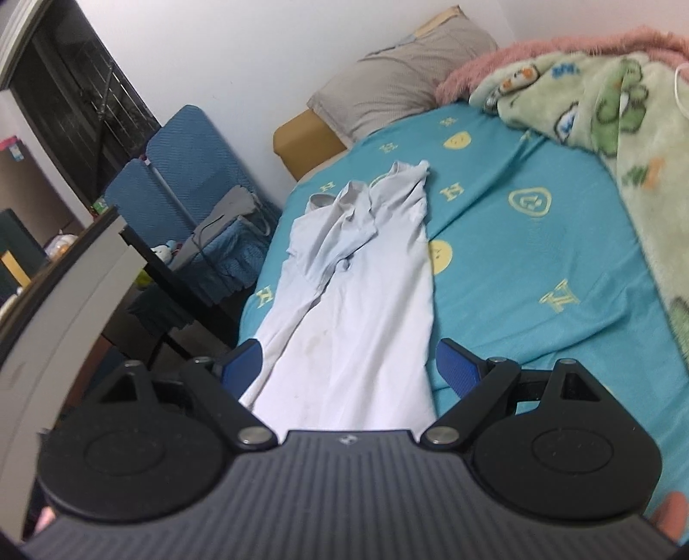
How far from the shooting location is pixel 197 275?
1.101 m

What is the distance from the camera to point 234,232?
3.422 ft

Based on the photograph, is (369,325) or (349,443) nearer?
(349,443)

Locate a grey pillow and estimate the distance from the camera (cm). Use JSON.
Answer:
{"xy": [401, 73], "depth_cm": 88.6}

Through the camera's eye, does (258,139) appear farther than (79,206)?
No

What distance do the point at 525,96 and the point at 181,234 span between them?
1.492 m

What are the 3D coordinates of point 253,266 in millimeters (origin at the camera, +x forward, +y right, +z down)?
(1118, -350, -3)

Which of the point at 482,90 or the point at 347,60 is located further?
the point at 347,60

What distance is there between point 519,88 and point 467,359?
2.258 ft

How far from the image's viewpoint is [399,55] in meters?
0.880

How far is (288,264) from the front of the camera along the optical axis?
1.923 ft

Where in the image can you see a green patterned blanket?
(625, 112)

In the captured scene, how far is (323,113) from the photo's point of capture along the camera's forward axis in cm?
102.7

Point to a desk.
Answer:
(65, 276)

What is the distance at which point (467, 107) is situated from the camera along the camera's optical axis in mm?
789

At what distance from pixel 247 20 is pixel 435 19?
2.342ft

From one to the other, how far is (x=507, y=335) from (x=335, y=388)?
18.7 centimetres

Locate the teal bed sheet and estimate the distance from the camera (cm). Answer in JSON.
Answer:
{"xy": [538, 241], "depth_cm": 35.9}

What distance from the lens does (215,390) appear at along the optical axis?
6.8 centimetres

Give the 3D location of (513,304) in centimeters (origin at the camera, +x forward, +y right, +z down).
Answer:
(31.0, 17.3, 3.9)

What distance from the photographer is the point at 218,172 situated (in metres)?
1.283

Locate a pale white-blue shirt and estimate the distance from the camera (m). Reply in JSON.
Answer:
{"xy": [358, 293], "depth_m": 0.432}
